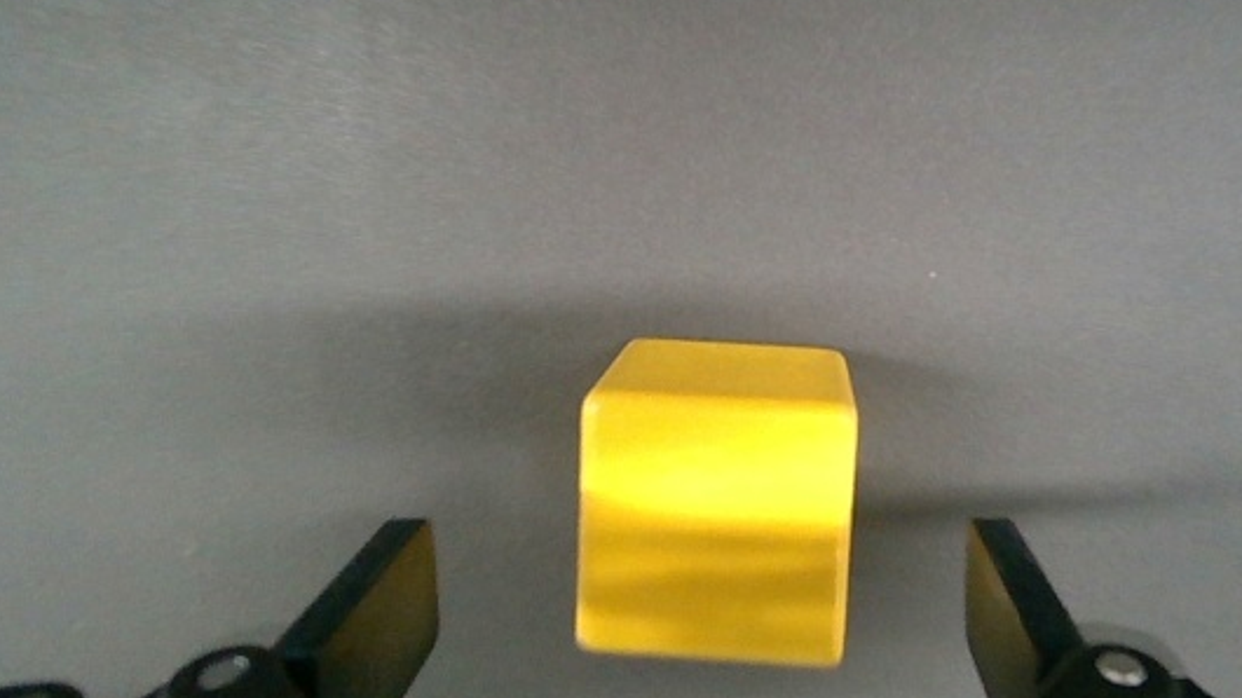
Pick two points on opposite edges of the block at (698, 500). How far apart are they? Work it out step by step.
True span ≈ 4.7 cm
Endpoints: (580, 494), (854, 509)
Apparent span = √((854 − 580)² + (509 − 494)²) = 274 px
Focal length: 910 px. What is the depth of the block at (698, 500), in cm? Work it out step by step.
Depth = focal length × true span / apparent span = 910 × 4.7 / 274 = 15.6 cm
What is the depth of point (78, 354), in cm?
21.9
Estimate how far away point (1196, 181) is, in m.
0.204
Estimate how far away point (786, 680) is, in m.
0.217
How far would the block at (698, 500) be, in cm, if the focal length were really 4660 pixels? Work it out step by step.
Depth = focal length × true span / apparent span = 4660 × 4.7 / 274 = 79.9 cm
